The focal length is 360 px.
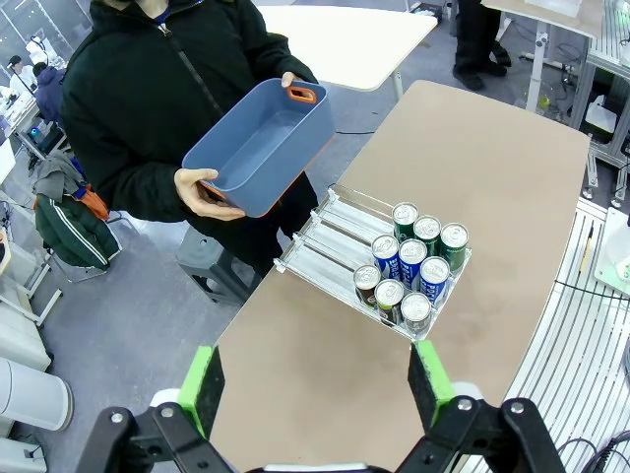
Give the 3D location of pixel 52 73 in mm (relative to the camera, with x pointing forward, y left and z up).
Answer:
(2406, 2496, 1560)

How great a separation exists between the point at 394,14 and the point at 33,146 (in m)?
4.107

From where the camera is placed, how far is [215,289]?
1.899 metres

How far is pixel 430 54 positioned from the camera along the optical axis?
2531mm

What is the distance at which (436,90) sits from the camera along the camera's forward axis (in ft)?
3.320

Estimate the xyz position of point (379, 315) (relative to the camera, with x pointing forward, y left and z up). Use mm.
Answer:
(714, -130, -159)

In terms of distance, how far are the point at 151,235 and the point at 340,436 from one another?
2111 millimetres

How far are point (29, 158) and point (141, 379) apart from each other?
4.355 meters

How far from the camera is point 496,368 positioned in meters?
0.602

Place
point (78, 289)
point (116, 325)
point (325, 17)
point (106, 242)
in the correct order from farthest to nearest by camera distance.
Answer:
point (78, 289) > point (106, 242) > point (116, 325) > point (325, 17)

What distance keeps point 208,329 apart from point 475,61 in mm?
2433

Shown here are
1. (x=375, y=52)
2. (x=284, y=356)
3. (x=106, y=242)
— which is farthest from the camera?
(x=106, y=242)

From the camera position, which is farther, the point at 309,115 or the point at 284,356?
the point at 284,356

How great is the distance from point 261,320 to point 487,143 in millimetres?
743

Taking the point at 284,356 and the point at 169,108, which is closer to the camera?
the point at 169,108

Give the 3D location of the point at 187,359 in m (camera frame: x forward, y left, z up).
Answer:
(1.758, 0.701, -0.651)

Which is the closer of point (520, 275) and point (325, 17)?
point (520, 275)

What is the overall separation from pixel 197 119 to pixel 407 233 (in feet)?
1.608

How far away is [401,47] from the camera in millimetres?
1187

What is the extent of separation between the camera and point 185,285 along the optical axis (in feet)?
6.579

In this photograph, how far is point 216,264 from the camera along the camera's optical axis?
4.961 feet

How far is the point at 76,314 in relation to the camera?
2138 mm

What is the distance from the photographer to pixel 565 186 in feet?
2.418
